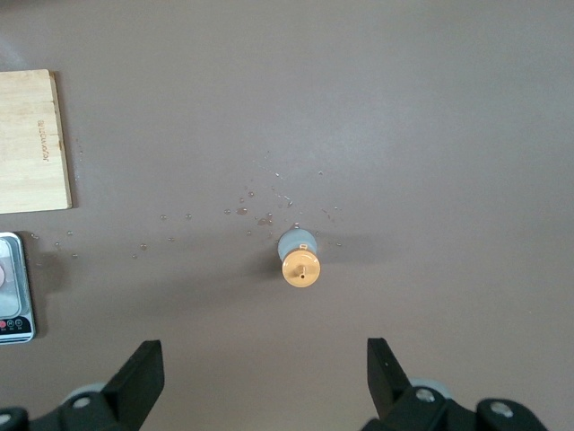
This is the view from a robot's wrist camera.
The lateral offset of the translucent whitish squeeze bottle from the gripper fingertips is 0.028 meters to the right.
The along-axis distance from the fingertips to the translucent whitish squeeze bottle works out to 0.360 meters.
